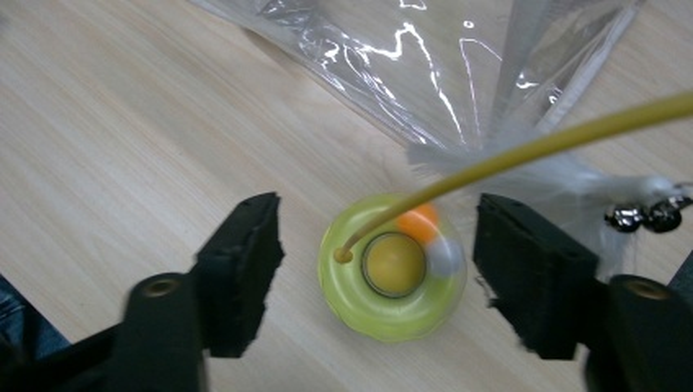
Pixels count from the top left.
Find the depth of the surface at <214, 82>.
11.1 in.
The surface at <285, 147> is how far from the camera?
10.7 in.
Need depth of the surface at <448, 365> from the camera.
9.6 in.
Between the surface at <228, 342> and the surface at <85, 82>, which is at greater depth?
The surface at <85, 82>.
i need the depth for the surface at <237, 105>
11.0 in.
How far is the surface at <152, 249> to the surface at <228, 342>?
9.0 in.
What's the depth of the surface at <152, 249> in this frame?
10.4 in.
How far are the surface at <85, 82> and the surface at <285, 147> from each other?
6.9 in.
